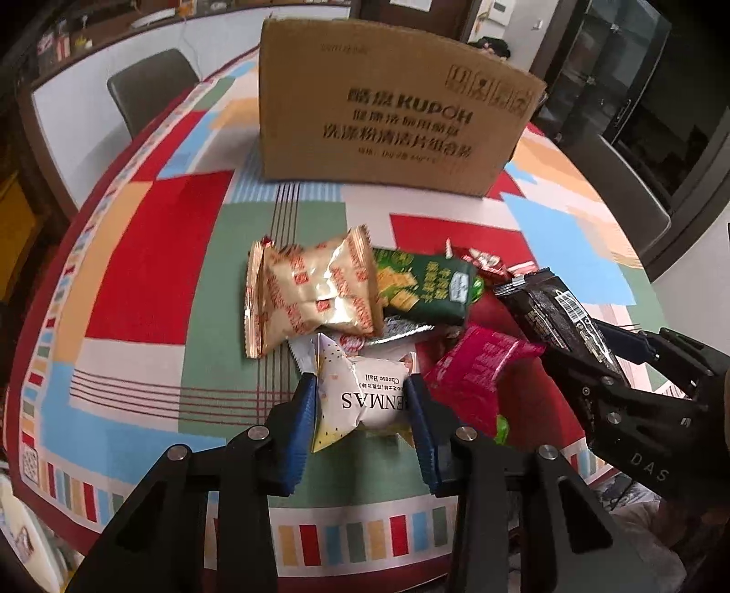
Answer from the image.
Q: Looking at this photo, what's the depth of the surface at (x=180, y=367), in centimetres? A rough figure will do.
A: 14
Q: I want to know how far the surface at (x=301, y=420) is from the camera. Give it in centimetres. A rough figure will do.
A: 8
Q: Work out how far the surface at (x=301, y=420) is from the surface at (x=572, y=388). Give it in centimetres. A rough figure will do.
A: 14
